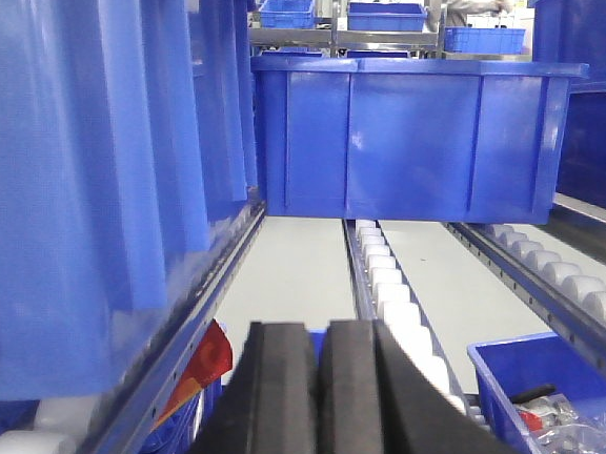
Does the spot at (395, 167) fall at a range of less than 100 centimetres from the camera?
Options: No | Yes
Yes
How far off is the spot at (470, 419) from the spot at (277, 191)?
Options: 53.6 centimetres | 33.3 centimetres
53.6 centimetres
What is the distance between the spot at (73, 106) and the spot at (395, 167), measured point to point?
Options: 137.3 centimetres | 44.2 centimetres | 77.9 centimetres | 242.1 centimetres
44.2 centimetres
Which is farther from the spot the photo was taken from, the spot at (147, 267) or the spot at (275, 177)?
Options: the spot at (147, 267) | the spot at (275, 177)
the spot at (275, 177)
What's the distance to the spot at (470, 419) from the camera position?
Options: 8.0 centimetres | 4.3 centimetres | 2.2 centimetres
8.0 centimetres
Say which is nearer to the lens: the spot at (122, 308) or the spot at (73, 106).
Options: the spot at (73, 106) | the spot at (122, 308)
the spot at (73, 106)
